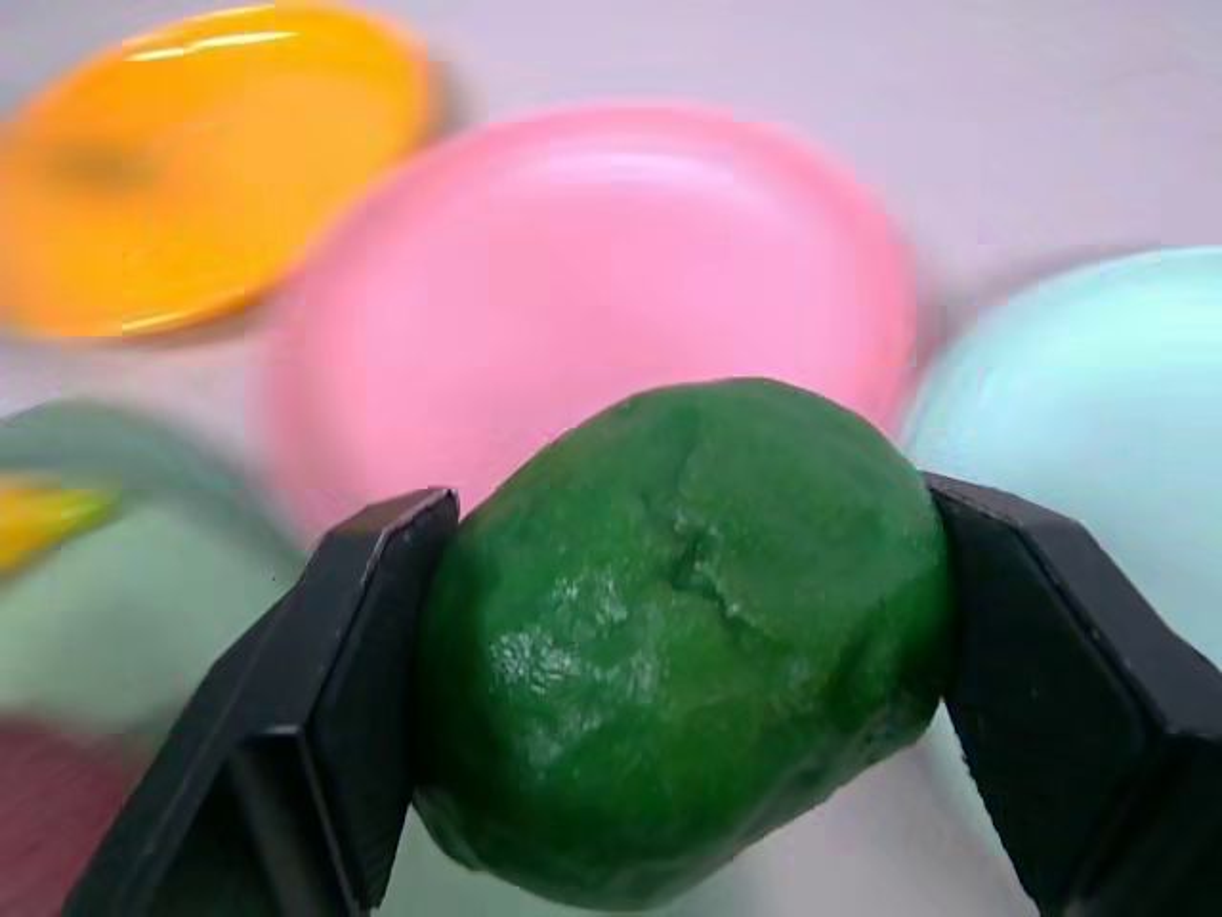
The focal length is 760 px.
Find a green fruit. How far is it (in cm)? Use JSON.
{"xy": [684, 629], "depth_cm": 6.9}
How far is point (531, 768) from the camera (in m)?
0.068
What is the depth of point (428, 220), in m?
0.280
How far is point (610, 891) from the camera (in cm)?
7.1
